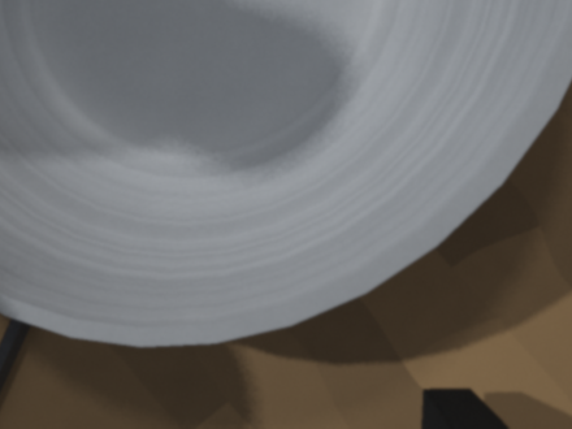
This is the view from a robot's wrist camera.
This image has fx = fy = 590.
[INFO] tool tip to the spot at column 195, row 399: 1.0 inches
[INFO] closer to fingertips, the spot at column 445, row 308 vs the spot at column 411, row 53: The spot at column 445, row 308
